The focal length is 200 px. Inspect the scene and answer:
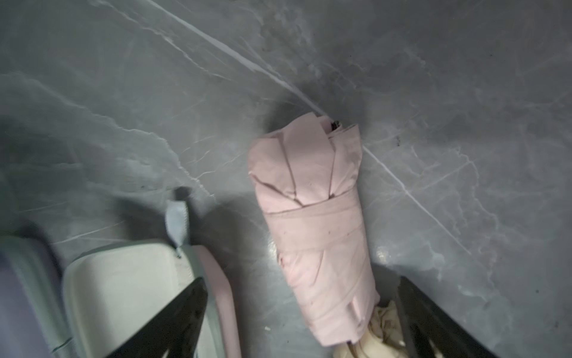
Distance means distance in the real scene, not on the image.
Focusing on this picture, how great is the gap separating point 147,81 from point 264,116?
0.10m

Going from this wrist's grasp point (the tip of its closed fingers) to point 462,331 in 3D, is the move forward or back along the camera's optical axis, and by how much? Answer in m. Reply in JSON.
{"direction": "back", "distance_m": 0.032}

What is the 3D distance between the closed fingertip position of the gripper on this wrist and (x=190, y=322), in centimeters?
4.9

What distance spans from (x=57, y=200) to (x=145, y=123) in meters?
0.14

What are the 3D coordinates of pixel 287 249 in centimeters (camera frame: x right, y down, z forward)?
(-0.6, 4.7, 13.6)

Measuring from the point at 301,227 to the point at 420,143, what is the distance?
109 millimetres

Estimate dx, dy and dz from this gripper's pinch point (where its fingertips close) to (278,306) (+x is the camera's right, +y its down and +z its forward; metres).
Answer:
(-0.018, 0.074, 0.108)

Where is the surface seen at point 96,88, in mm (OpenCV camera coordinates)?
(-177, -71, 177)

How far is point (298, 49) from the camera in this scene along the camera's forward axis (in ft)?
0.49

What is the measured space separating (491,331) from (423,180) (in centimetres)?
14.8

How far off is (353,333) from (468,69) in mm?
193

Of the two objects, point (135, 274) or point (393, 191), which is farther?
point (135, 274)

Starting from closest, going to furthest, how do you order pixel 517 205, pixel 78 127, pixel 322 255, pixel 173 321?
pixel 173 321 → pixel 322 255 → pixel 517 205 → pixel 78 127

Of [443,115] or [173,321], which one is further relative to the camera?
[443,115]

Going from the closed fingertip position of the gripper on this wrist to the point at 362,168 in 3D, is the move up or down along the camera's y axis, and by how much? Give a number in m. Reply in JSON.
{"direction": "up", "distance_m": 0.055}

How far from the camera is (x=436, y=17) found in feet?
0.44

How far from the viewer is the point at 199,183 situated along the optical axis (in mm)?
184

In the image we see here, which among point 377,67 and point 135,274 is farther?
point 135,274

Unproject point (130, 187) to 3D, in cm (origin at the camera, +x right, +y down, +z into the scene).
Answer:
(-16.0, 1.2, 19.4)

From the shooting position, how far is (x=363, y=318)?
14.7cm

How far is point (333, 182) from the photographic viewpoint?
4.90 inches

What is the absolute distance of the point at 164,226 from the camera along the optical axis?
0.652 ft

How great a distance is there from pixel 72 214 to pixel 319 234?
10.39 inches

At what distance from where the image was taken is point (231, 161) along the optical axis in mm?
175

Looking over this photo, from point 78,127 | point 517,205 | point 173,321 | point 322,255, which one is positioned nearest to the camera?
point 173,321

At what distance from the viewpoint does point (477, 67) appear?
13.8cm

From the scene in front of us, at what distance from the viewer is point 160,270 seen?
0.20 meters
